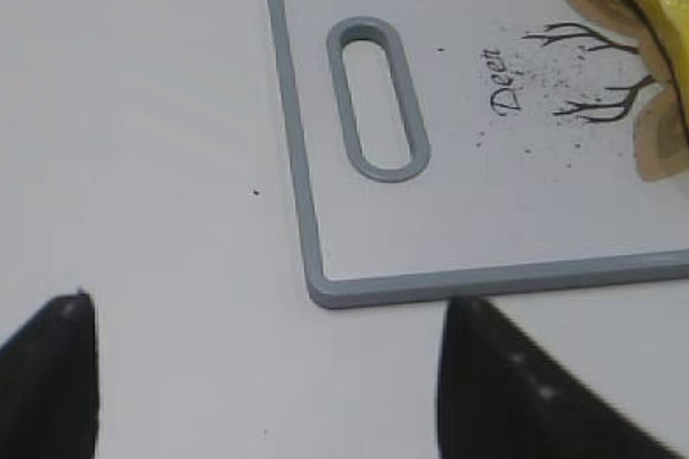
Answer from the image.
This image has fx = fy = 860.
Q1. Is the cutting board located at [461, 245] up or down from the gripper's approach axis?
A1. In the gripper's frame, pointing straight at the cutting board located at [461, 245] requires the gripper to move down.

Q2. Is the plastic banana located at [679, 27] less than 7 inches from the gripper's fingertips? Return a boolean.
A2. False

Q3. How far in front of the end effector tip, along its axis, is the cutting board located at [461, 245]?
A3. 9.6 inches in the pointing direction.

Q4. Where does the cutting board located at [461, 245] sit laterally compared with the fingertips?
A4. For the cutting board located at [461, 245]: 3.5 inches to the right.

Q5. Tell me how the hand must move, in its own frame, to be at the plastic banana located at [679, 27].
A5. The fingertips will meet the plastic banana located at [679, 27] after a gripper-frame move of 8.1 inches to the right, 1.1 inches down and 12.5 inches forward.

